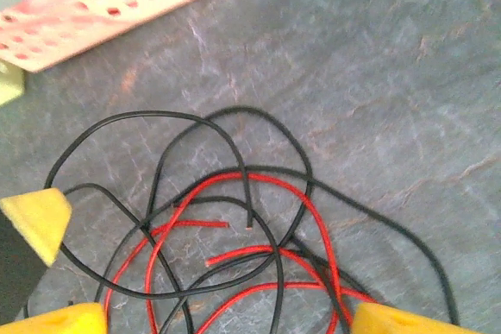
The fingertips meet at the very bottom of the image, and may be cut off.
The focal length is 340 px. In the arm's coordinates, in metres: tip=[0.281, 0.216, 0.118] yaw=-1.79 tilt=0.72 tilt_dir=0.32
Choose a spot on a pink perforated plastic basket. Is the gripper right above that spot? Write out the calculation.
Pink perforated plastic basket: pixel (59, 22)
Going straight down, the gripper lands at: (305, 282)
Gap right in the image ≈ -0.152 m
Gap up in the image ≈ 0.170 m
Image right, in the arm's axes = (cos(yaw), sin(yaw)) = (cos(-1.79), sin(-1.79)) = (-0.217, -0.976)
Image up, in the arm's axes = (-sin(yaw), cos(yaw)) = (0.976, -0.217)
Move = gap right × image right + gap up × image up = -0.152 × (-0.217, -0.976) + 0.170 × (0.976, -0.217) = (0.199, 0.111) m
New position = tip + move = (0.281, 0.216) + (0.199, 0.111) = (0.480, 0.327) m
Length of the move = √(0.199² + 0.111²) = 0.228 m
Lined up (within 0.02 m)? 0.228 ≥ 0.02, so no
